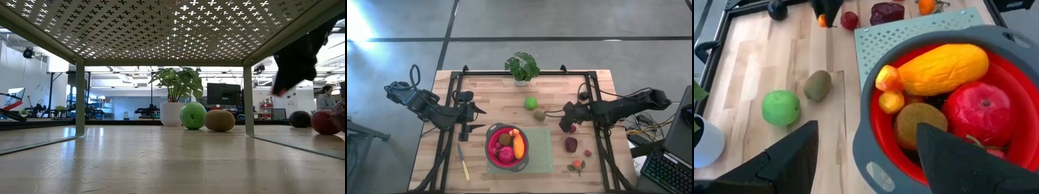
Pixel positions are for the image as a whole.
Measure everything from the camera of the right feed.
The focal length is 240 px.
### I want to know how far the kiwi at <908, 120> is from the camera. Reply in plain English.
The kiwi at <908, 120> lies at roughly 26.3 centimetres from the camera.

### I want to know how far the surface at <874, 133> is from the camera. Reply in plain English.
The surface at <874, 133> lies at roughly 26.7 centimetres from the camera.

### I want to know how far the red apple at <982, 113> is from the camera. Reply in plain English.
The red apple at <982, 113> lies at roughly 26.0 centimetres from the camera.

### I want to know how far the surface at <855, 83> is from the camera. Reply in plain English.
The surface at <855, 83> lies at roughly 55.0 centimetres from the camera.

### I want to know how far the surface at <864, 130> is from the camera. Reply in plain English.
The surface at <864, 130> lies at roughly 25.9 centimetres from the camera.

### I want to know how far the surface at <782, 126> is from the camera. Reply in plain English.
The surface at <782, 126> lies at roughly 51.9 centimetres from the camera.

